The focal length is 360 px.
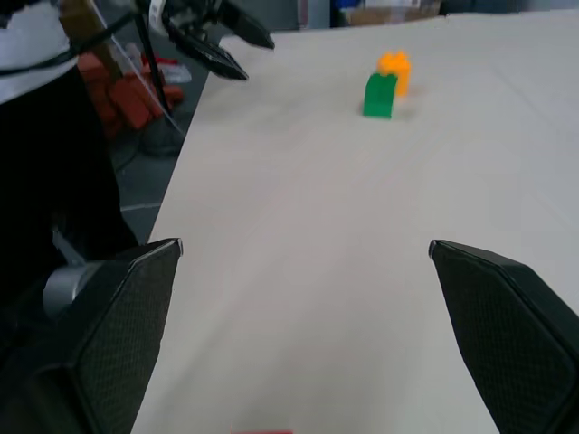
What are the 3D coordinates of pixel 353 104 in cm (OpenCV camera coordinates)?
(8.5, -13.8, 43.9)

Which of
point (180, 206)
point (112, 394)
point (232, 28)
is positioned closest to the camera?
point (112, 394)

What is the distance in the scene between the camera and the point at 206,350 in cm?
21.7

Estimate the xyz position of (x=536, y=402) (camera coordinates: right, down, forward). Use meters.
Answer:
(0.043, 0.032, 0.061)

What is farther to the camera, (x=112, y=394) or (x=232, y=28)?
(x=232, y=28)

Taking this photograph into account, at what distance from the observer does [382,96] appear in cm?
39.5

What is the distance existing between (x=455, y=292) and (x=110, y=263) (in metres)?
0.081

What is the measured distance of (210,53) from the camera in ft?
1.198

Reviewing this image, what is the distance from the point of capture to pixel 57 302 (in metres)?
0.376

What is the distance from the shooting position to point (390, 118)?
0.410 metres

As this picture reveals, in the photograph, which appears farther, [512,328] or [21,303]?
[21,303]

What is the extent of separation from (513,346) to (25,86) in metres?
0.520

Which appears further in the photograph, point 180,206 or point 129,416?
point 180,206

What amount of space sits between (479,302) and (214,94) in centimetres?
47.8

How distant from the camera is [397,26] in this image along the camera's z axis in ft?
2.097

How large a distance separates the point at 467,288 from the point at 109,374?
0.250 feet

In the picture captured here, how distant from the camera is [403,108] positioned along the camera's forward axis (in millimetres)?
425

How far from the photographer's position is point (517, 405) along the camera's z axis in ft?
0.213

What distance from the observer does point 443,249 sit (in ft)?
0.310

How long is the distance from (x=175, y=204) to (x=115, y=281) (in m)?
0.273

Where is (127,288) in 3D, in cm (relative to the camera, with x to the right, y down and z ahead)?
(-3.0, 1.4, 6.9)

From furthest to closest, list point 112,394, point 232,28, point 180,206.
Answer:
point 232,28 → point 180,206 → point 112,394

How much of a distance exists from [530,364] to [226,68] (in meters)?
0.374
